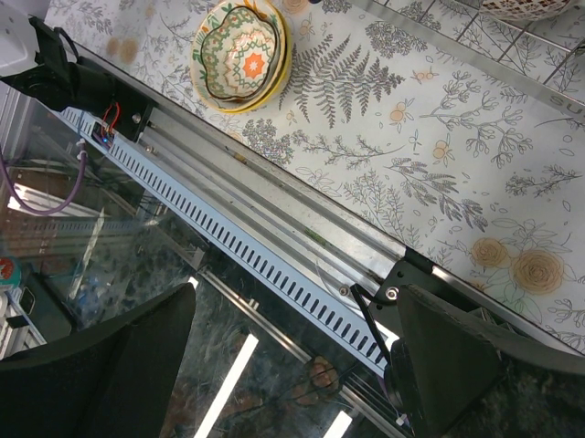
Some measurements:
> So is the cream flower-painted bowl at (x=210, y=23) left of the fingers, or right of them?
To bring the tool in line with the cream flower-painted bowl at (x=210, y=23), nudge it left.
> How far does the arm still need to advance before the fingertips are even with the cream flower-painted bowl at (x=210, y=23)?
Along the gripper's pointing direction, the cream flower-painted bowl at (x=210, y=23) lies ahead of the fingertips by 13 in.
